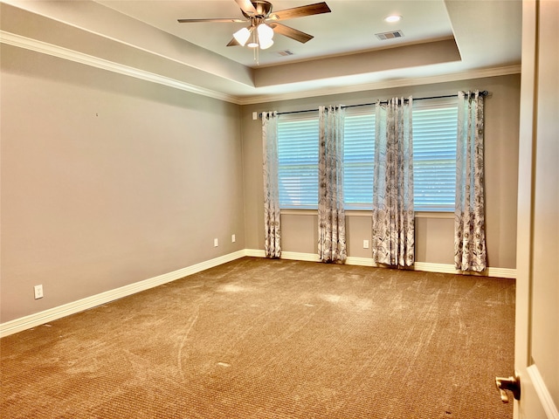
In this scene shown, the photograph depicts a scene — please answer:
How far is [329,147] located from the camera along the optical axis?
6008 millimetres

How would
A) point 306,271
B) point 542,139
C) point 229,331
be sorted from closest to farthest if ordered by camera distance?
point 542,139
point 229,331
point 306,271

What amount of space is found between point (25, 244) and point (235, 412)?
2.58 metres

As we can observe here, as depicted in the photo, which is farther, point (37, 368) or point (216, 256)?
point (216, 256)

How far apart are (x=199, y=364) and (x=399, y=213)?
11.9 ft

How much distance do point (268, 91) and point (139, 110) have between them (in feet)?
6.58

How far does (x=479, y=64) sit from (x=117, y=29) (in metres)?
3.95

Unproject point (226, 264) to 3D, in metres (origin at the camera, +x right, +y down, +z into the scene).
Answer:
(-0.81, 0.85, 6.20)

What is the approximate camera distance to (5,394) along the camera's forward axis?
256 cm

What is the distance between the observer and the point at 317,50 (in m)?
4.98

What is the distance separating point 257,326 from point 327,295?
3.90 ft

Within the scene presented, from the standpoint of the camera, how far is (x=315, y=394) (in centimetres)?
248

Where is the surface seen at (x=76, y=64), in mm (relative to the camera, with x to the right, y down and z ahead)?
(-2027, -1451, 4051)

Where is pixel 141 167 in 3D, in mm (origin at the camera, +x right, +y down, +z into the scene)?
(-1656, -507, 4855)

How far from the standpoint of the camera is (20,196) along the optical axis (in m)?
3.61

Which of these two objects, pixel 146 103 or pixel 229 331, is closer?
pixel 229 331

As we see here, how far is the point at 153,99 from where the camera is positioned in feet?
16.4

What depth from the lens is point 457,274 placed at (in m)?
5.38

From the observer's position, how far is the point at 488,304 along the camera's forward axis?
13.6 feet

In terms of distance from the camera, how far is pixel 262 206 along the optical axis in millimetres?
6727

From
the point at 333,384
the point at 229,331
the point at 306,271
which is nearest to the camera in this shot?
the point at 333,384

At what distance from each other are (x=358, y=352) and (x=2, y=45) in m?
3.85

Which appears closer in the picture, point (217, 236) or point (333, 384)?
point (333, 384)
